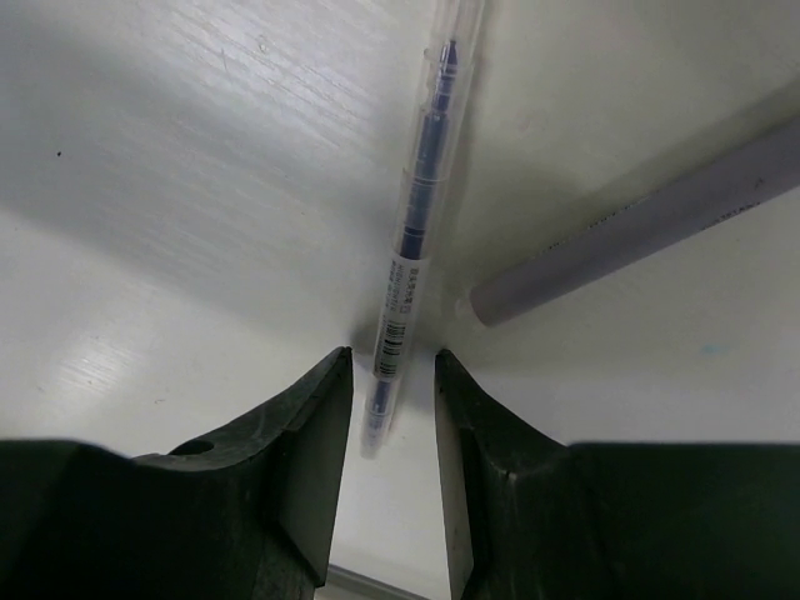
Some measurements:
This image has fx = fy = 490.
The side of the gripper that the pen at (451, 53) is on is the right.
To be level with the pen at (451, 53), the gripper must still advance 0.9 cm.
